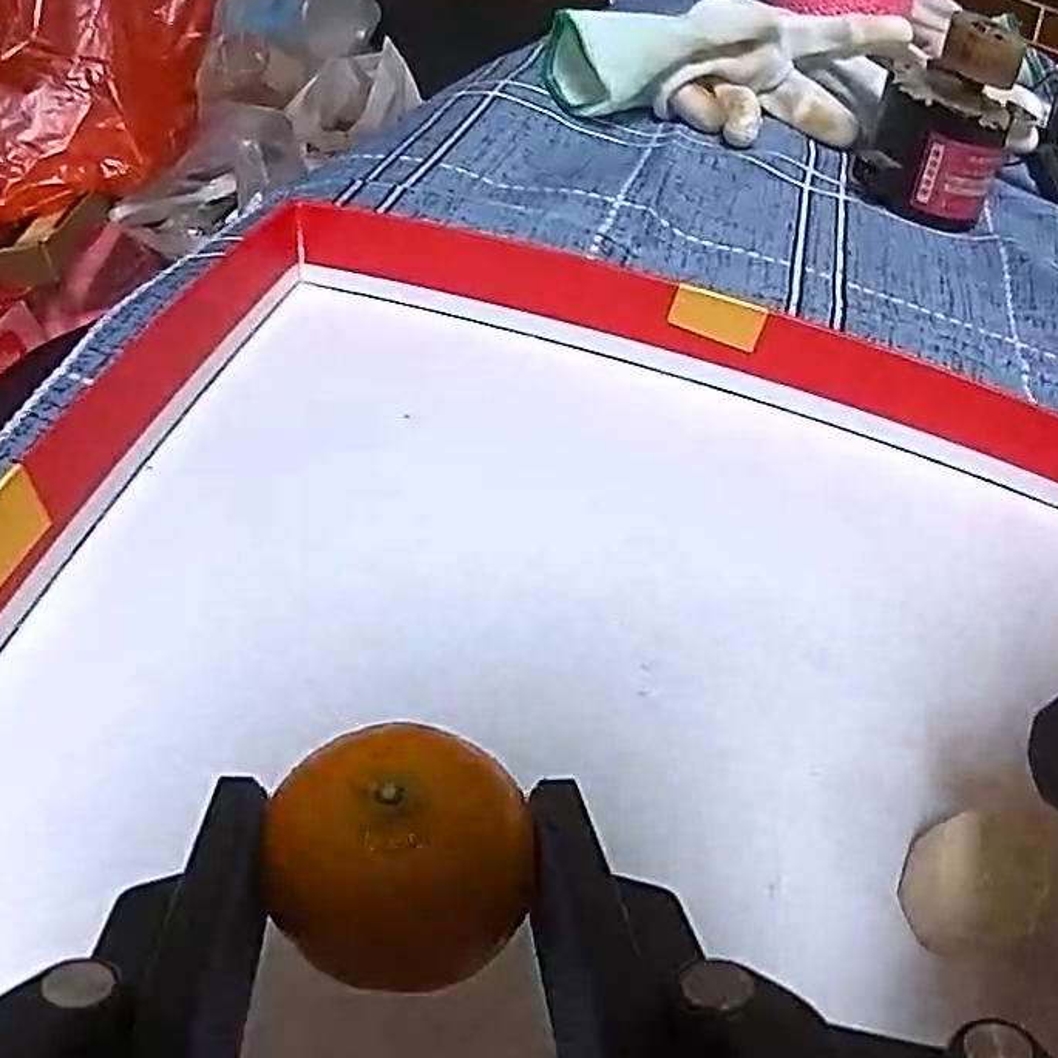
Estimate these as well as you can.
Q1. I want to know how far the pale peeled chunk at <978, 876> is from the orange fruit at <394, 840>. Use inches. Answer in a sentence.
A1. Measured in 3D, the distance from the pale peeled chunk at <978, 876> to the orange fruit at <394, 840> is 5 inches.

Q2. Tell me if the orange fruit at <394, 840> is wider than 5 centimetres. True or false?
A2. false

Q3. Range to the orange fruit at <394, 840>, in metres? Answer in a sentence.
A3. Looking through the camera, the orange fruit at <394, 840> is about 0.10 metres away.

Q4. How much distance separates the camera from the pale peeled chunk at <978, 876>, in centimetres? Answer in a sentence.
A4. In camera coordinates, the pale peeled chunk at <978, 876> has a depth of 14 centimetres.

